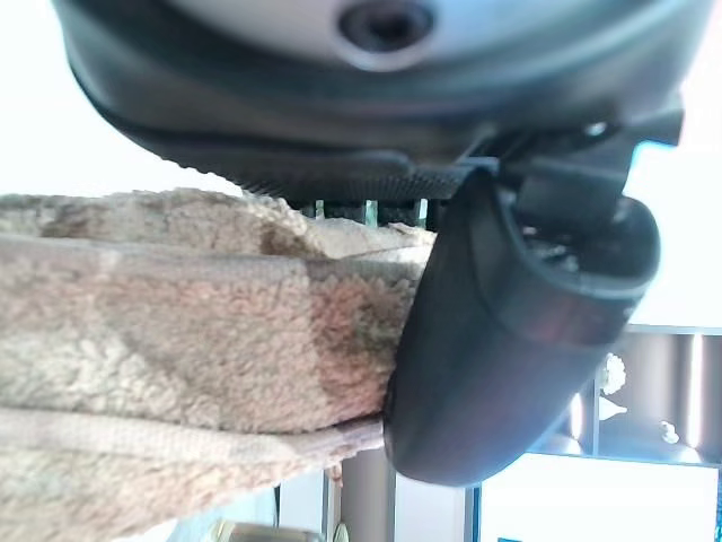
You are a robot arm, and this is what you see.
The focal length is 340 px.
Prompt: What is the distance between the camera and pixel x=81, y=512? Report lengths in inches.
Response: 2.9 inches

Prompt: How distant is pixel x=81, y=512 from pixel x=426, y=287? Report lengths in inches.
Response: 3.5 inches

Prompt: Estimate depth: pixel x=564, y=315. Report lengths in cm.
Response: 5.2 centimetres

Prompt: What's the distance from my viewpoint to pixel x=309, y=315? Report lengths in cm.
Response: 7.5 centimetres

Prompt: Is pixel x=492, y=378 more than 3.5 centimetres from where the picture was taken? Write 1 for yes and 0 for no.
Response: 1

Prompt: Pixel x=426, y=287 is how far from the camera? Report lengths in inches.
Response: 2.7 inches

